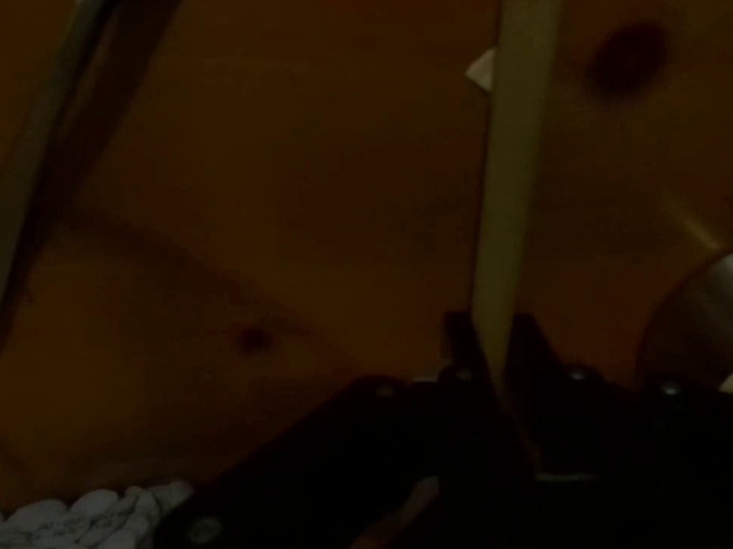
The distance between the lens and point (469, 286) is 6.4 inches.
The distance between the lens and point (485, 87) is 5.1 inches.
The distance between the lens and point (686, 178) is 5.9 inches.
